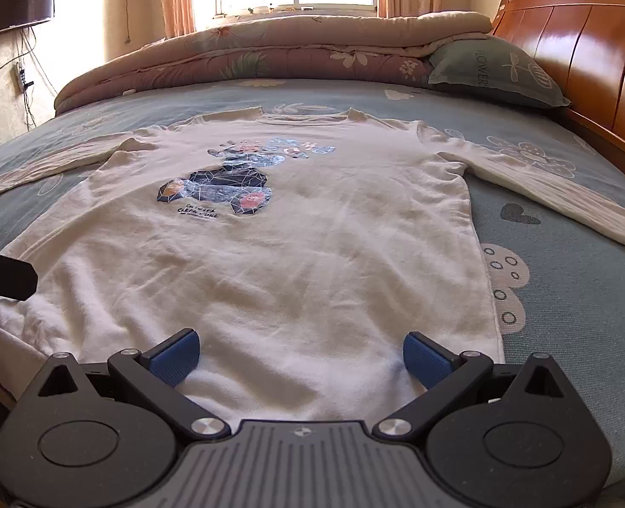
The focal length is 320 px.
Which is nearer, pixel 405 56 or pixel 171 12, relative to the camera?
pixel 405 56

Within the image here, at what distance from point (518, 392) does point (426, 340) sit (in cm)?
5.5

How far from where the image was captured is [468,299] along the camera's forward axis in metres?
0.16

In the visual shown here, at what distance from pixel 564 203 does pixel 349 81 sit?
764 millimetres

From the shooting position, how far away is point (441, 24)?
74.2 cm

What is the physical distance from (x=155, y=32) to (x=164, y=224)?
304.6 cm

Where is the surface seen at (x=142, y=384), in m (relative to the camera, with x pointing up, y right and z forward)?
(-0.033, -0.043, 0.067)

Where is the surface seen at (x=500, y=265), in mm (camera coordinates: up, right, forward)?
(-7, 129, 191)

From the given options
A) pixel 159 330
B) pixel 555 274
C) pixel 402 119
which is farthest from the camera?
pixel 402 119

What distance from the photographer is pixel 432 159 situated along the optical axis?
1.030 feet

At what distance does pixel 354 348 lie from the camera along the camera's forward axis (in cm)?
14.4

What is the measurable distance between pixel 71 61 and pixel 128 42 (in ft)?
2.24

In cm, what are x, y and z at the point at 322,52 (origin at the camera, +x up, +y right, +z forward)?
(64.5, 3.6, 86.8)

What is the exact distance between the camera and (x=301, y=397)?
0.12m

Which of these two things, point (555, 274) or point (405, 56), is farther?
point (405, 56)

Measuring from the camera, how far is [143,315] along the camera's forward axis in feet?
0.51

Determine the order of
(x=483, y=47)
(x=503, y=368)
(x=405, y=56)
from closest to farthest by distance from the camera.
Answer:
1. (x=503, y=368)
2. (x=483, y=47)
3. (x=405, y=56)

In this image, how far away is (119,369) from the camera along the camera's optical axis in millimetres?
71

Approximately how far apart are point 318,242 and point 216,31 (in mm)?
1068

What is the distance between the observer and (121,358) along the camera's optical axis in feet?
0.25

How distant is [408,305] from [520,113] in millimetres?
831

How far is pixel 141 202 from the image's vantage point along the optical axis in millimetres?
247
